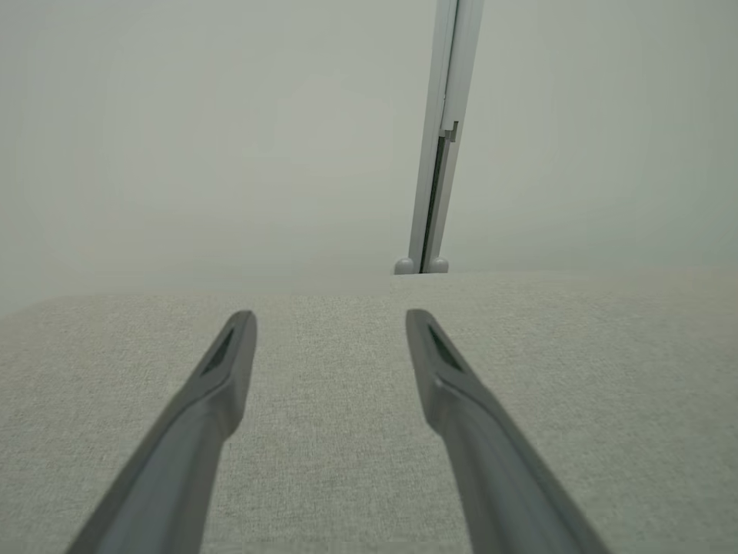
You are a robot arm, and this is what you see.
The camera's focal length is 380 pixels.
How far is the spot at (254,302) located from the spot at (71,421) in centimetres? 18.4 centimeters
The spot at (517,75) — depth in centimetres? 67.1 centimeters
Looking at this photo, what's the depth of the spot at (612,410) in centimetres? 26.5 centimeters
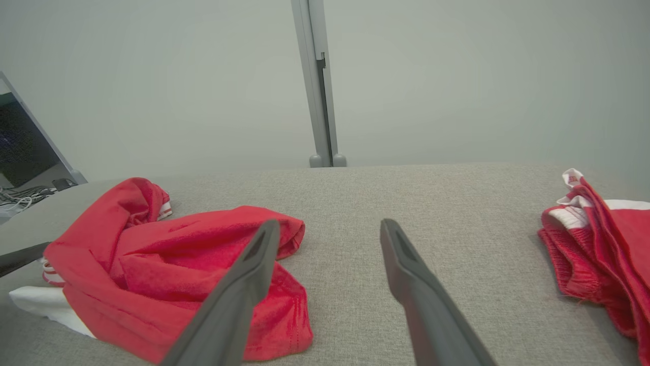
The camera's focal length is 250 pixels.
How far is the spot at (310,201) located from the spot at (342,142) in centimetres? 42.6 centimeters
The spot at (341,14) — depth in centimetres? 54.3 centimeters
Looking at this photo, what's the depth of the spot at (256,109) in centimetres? 70.7 centimeters
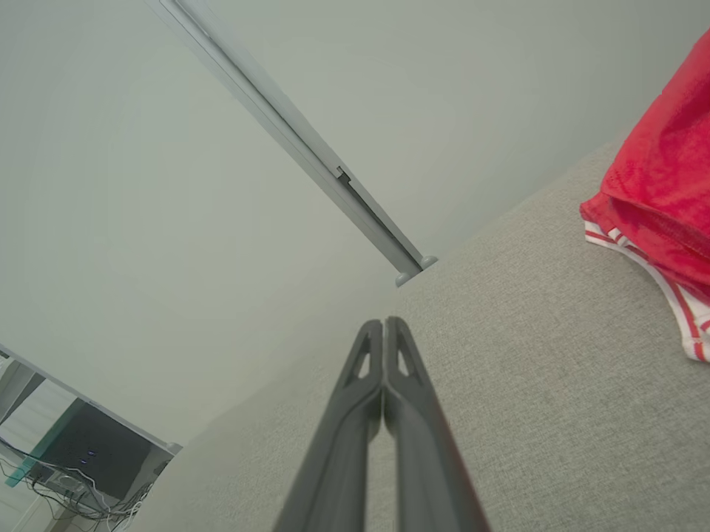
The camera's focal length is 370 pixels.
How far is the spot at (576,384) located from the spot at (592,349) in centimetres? 2.6 centimeters
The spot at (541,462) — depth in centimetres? 18.4 centimeters
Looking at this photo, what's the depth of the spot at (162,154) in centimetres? 76.4 centimeters
